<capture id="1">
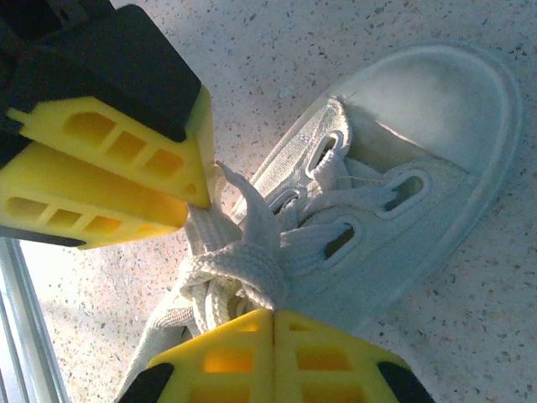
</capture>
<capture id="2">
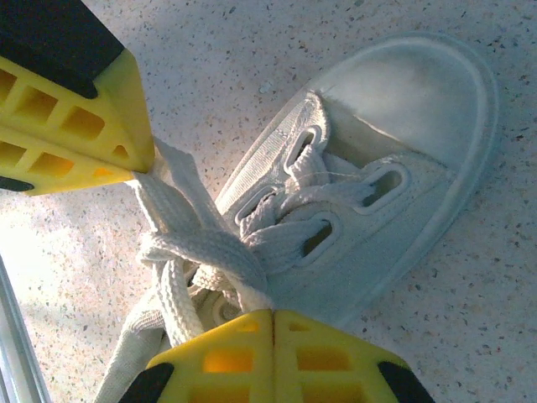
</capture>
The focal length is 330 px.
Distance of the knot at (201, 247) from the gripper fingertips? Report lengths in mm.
Approximately 31 mm

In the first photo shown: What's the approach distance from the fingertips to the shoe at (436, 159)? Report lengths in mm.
Approximately 50 mm

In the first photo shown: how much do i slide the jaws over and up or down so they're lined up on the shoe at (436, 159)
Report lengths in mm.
Right by 61 mm, then up by 33 mm

